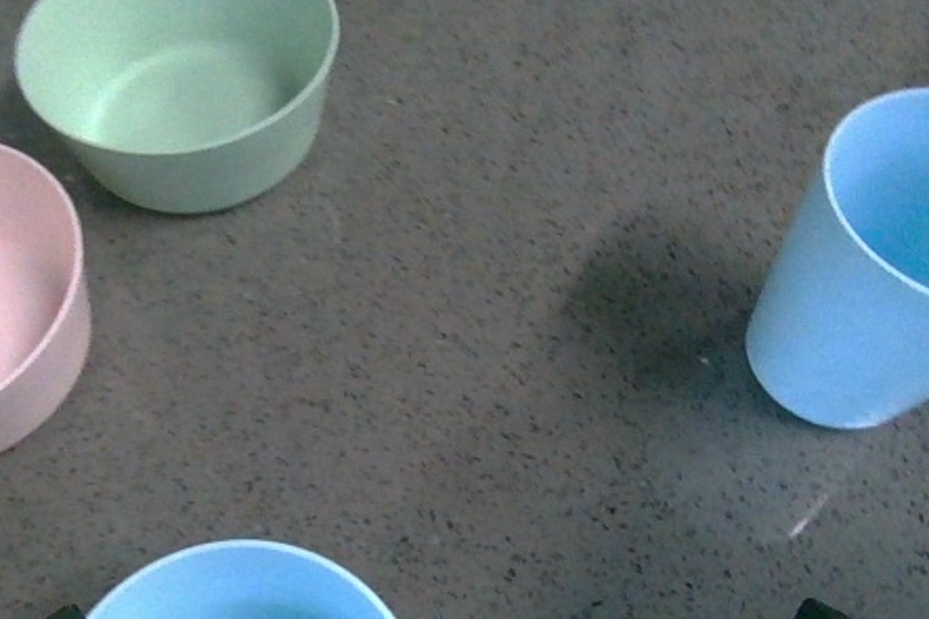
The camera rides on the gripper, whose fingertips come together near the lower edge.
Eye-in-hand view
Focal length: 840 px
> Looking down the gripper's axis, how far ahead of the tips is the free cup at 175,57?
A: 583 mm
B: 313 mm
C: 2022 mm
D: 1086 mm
B
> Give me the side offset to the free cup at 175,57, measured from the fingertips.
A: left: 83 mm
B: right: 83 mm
A
